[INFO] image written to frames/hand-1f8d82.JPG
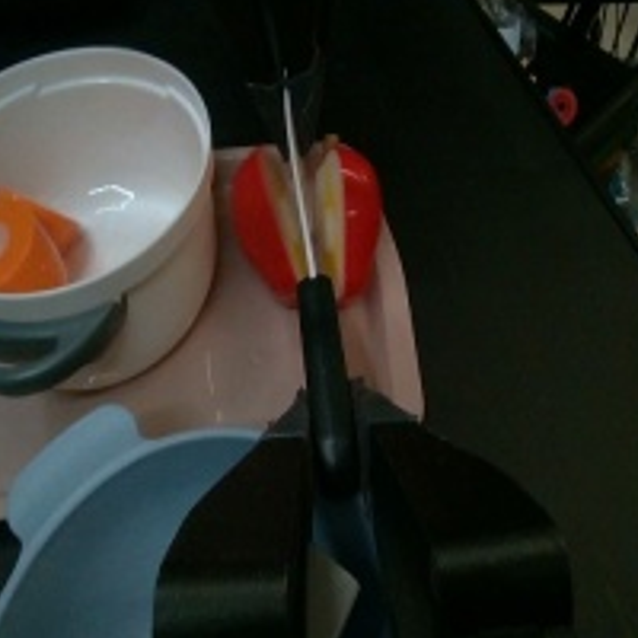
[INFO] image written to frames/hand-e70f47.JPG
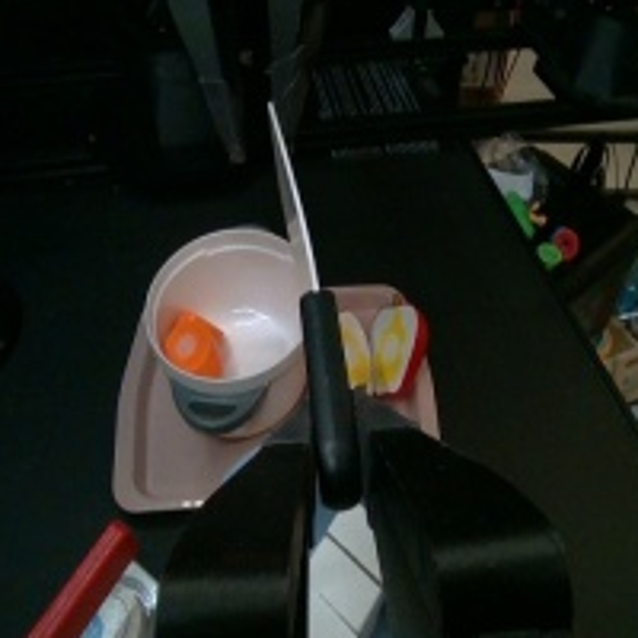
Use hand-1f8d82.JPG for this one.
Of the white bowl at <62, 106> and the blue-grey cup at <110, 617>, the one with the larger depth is the white bowl.
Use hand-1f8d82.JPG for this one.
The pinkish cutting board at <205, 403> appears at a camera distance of 211 mm.
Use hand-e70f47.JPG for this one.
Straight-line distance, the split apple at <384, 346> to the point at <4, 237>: 351 mm.
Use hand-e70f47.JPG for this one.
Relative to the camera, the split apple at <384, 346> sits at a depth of 364 mm.
